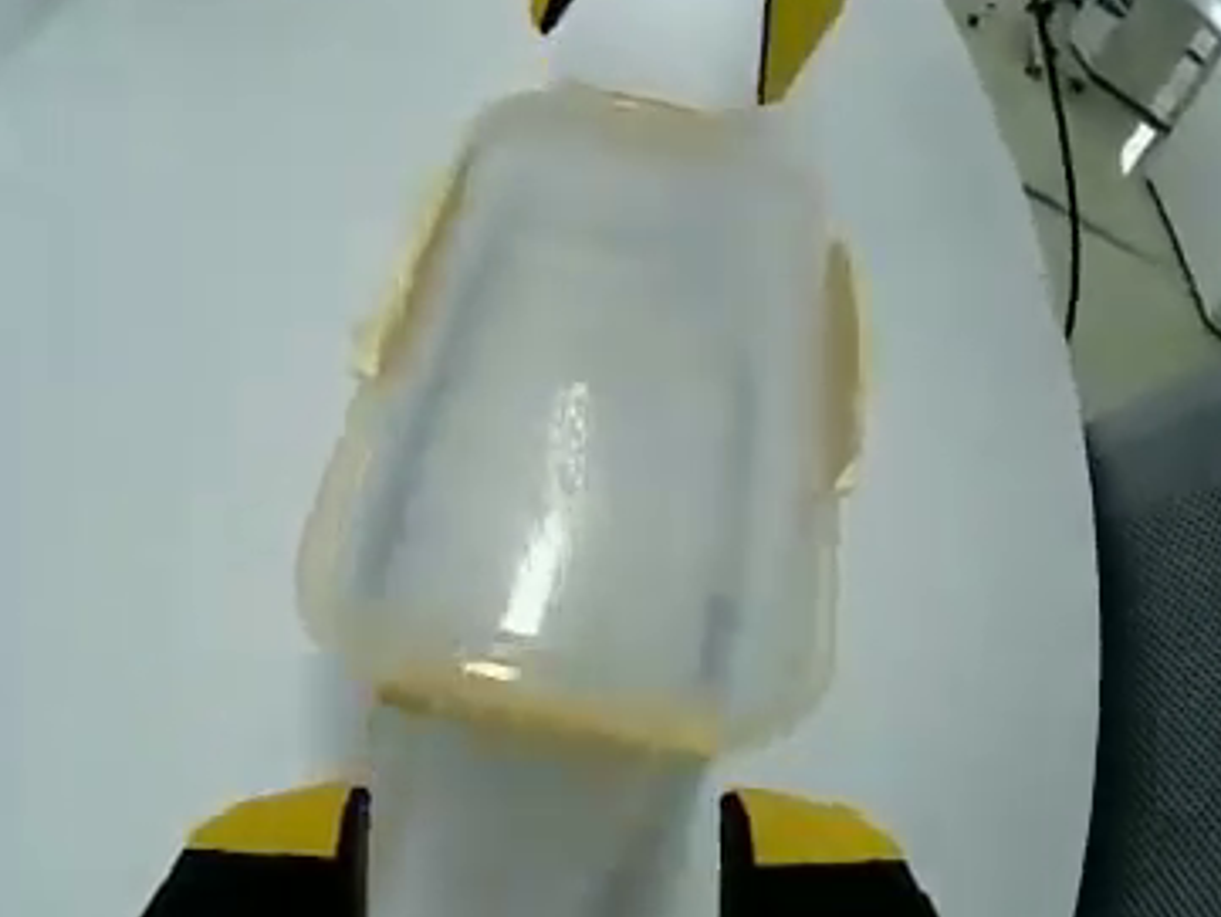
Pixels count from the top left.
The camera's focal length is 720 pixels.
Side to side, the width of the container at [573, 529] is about 17.2 cm.
